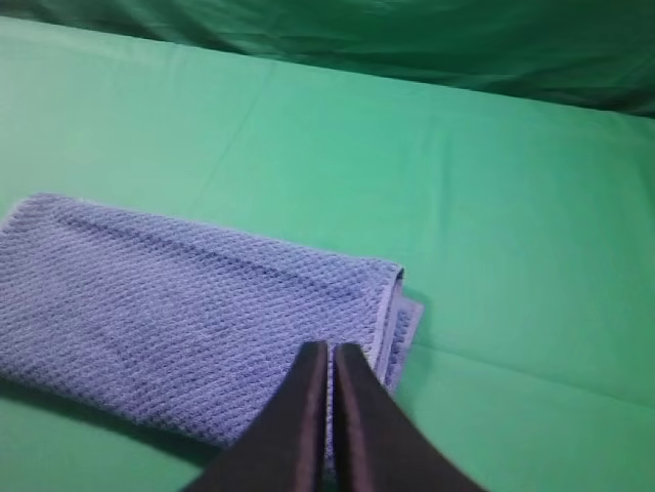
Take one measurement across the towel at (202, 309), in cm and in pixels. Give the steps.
Real size ~ 19.0 cm
Endpoints: (178, 432), (219, 227)
Size in the image = sqrt((219 - 178)**2 + (432 - 227)**2) = 209 px
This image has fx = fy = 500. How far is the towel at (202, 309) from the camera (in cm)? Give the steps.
Depth = focal length * real size / size in the image = 500 * 19.0 / 209 = 45.5 cm
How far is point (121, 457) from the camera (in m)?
0.417
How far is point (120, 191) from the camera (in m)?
0.583
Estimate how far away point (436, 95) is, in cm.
64.3
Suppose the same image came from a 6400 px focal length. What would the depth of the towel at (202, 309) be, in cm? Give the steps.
Depth = focal length * real size / size in the image = 6400 * 19.0 / 209 = 581.8 cm
